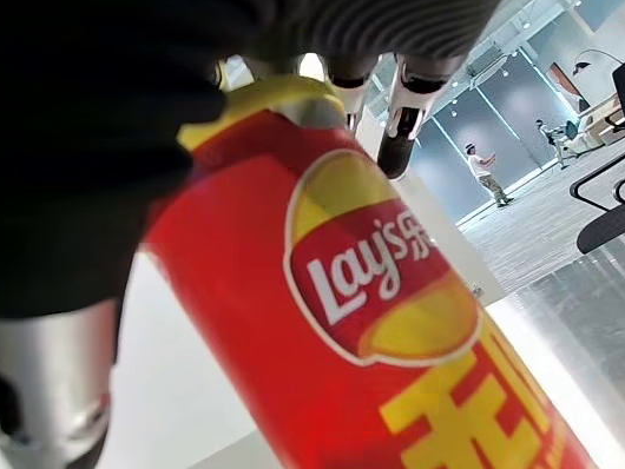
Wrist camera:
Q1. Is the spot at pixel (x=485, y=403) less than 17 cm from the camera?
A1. yes

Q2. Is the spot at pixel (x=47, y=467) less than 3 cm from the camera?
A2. no

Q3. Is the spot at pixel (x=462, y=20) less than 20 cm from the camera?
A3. yes

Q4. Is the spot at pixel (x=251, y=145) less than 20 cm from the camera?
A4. yes

